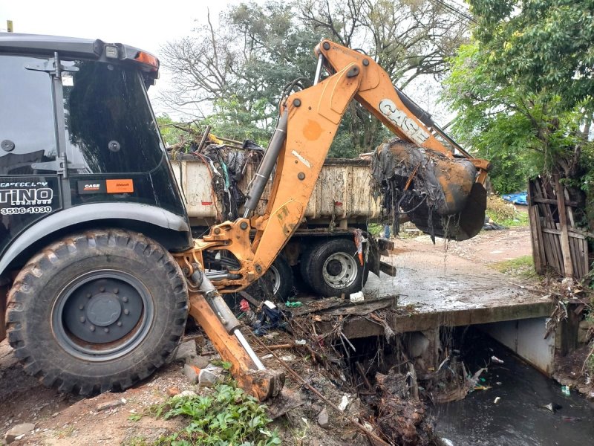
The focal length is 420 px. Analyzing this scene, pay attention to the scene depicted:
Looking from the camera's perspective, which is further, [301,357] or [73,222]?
[301,357]

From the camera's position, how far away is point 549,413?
19.5 feet

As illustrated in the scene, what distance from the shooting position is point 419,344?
21.4 ft

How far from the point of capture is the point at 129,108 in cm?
310

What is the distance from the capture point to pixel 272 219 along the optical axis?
15.5ft

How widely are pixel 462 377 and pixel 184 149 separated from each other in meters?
5.54

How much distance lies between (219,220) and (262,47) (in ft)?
43.6

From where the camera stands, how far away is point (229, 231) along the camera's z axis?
15.1 feet

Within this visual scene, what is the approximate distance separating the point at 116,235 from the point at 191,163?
299cm

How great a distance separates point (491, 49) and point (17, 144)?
623 cm

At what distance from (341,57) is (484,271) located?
6.00 metres

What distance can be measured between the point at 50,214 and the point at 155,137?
0.92 metres

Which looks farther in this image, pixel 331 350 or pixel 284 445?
pixel 331 350

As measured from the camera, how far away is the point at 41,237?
2729 millimetres

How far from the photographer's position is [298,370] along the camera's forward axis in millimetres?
4098

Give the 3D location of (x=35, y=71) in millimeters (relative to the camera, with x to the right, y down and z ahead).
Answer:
(-1746, -1008, 2797)

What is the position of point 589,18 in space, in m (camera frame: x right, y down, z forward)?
(3.31, -2.30, 4.74)

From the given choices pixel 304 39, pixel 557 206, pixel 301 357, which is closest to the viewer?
pixel 301 357

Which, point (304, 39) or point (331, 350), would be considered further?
point (304, 39)

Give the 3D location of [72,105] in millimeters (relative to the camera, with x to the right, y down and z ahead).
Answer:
(-1550, -812, 2893)

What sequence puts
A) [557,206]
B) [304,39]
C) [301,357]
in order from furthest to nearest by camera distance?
[304,39], [557,206], [301,357]

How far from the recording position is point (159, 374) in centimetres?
312

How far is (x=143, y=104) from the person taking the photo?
10.4 feet
